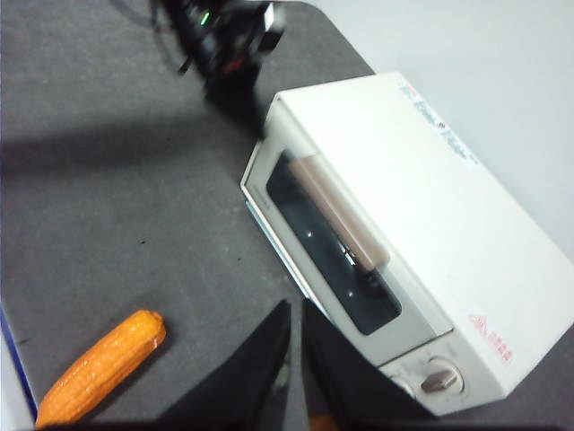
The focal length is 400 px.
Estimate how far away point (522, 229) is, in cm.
44.5
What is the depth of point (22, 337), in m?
0.404
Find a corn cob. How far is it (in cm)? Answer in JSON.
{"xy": [103, 364], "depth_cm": 37.9}
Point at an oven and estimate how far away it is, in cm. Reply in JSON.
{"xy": [395, 180], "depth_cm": 42.0}
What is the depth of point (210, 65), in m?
0.402
